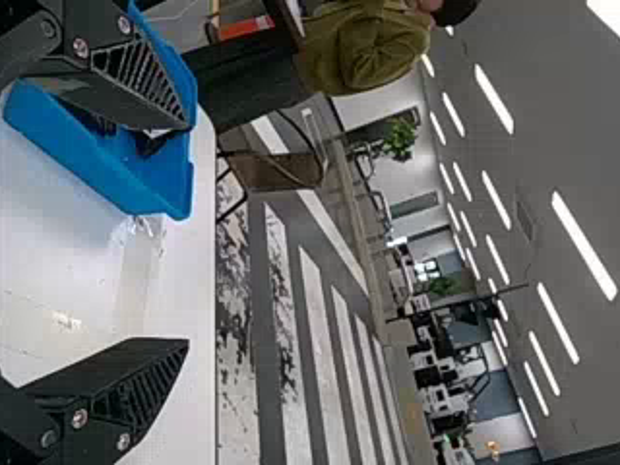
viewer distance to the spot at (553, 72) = 372.3 centimetres.
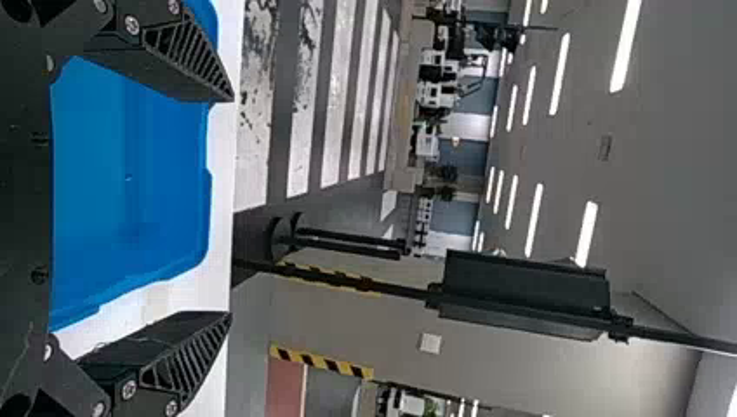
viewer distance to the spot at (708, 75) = 248.5 centimetres.
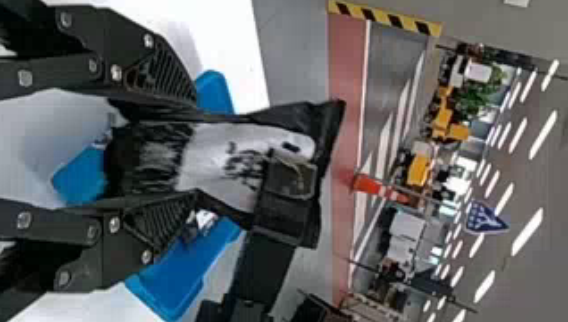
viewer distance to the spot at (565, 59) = 205.5 centimetres.
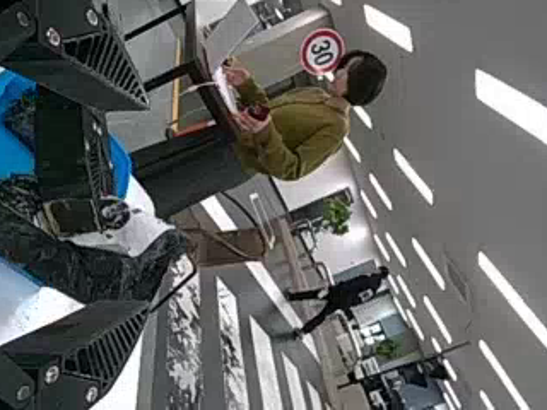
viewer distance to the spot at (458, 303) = 594.4 centimetres.
